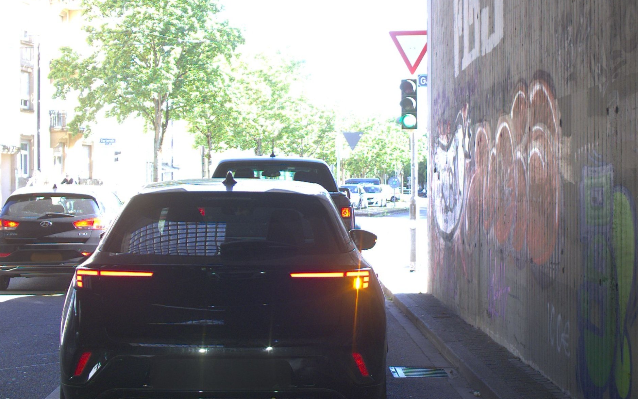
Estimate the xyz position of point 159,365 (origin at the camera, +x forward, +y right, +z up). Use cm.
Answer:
(582, -80, -82)

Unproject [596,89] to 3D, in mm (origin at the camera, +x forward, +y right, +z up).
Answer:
(7127, 1697, 669)

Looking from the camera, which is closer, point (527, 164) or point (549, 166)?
point (549, 166)

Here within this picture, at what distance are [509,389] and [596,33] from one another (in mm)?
2612

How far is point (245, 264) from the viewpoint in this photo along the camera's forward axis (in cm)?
583

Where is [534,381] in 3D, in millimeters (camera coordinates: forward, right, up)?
(8440, 1556, -1310)

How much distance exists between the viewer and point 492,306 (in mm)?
11005

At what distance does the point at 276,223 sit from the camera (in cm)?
579

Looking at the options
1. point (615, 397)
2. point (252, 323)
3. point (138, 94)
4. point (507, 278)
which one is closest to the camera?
point (252, 323)

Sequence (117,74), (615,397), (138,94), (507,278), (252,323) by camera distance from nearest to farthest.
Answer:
(252,323), (615,397), (507,278), (138,94), (117,74)

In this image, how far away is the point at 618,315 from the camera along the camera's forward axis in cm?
674

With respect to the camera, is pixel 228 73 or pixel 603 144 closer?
pixel 603 144

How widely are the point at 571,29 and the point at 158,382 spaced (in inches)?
148

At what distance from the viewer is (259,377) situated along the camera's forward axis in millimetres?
5738

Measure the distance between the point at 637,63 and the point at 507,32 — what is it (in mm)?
3911

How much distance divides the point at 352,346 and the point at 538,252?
135 inches

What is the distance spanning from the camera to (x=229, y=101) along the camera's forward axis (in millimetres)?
61918

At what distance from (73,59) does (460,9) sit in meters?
44.1

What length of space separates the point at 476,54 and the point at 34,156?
1944 inches

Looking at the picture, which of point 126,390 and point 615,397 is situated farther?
point 615,397

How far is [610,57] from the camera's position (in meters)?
6.86

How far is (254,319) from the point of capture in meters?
5.85

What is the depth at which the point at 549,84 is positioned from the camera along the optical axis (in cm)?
857
